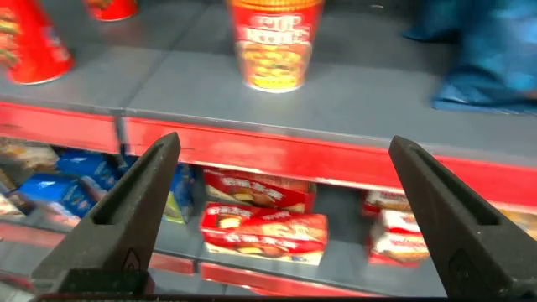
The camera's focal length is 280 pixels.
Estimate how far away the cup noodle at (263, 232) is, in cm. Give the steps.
Physical size ≈ 24.4 cm
Edges: (200, 225), (326, 240)
Apparent size = √((326 - 200)² + (240 - 225)²) = 127 px
Distance = focal length · physical size / apparent size = 280 · 24.4 / 127 = 53.8 cm
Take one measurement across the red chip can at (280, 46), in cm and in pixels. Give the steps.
Physical size ≈ 7.7 cm
Edges: (236, 46), (311, 46)
Apparent size = 311 - 236 = 75 px
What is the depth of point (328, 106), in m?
0.29
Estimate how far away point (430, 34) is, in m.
0.40
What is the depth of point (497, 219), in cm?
7.8
